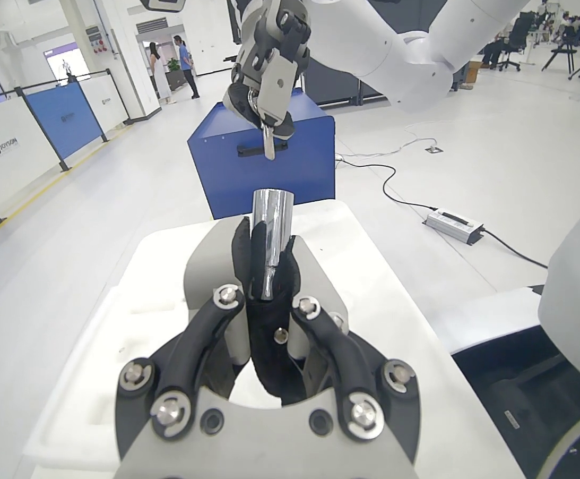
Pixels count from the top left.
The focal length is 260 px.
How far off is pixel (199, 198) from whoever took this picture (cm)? Depth: 217.3 cm.
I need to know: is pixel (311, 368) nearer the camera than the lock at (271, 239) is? yes
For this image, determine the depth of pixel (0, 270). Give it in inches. Its depth is about 65.0 in.
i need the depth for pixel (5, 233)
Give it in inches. About 83.2 in from the camera.
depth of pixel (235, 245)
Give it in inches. About 4.0 in from the camera.
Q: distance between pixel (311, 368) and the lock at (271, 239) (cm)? approx 5.4 cm
